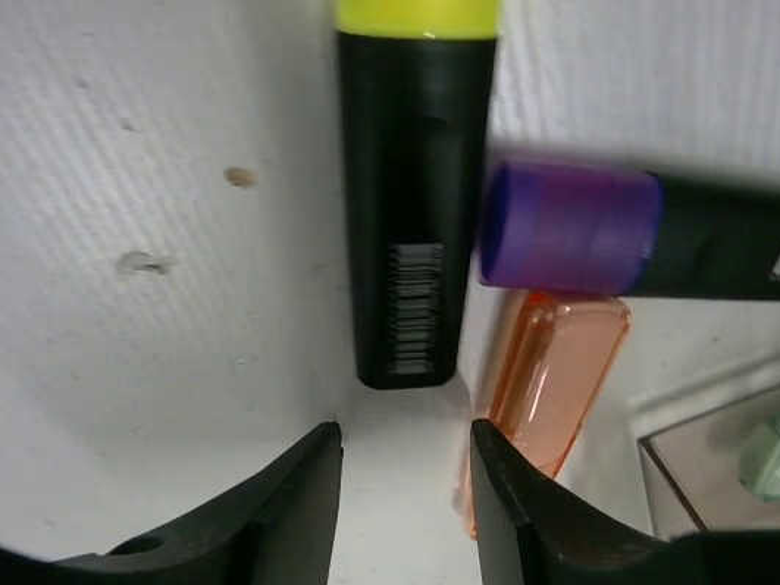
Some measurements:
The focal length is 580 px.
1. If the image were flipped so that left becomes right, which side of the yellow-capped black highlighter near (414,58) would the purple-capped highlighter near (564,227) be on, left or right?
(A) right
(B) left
B
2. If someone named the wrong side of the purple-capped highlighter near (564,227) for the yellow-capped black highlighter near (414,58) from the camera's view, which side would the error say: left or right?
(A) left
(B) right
B
